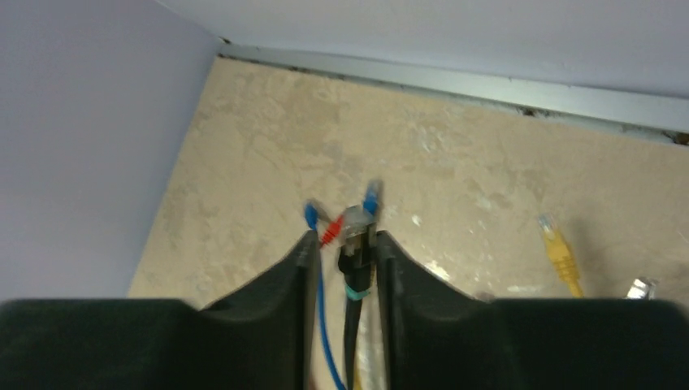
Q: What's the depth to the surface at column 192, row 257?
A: Around 55.0 centimeters
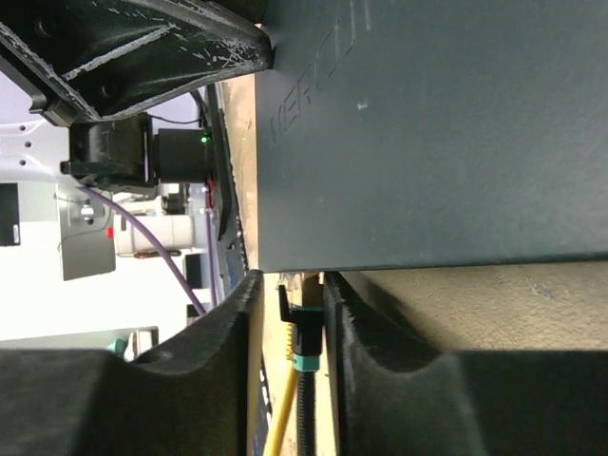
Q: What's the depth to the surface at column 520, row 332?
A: Around 8.0 centimeters
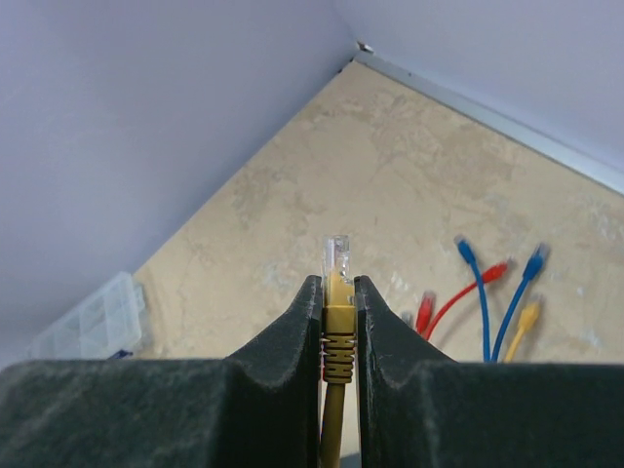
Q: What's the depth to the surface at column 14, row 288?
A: Around 69.9 centimeters
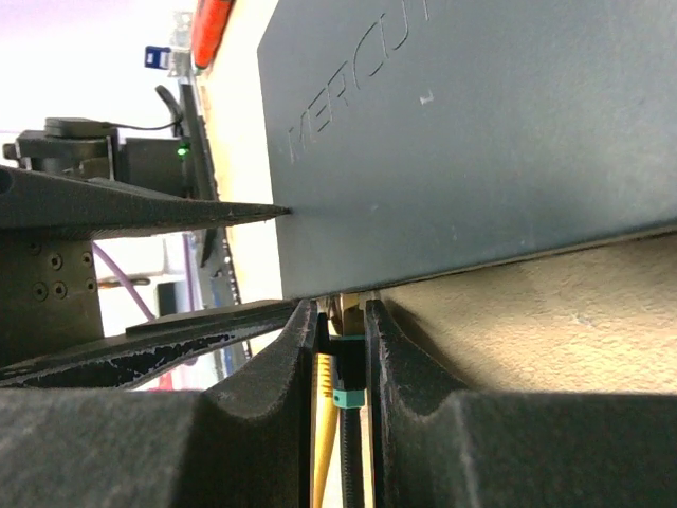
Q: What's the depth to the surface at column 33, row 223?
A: Around 11.6 centimeters
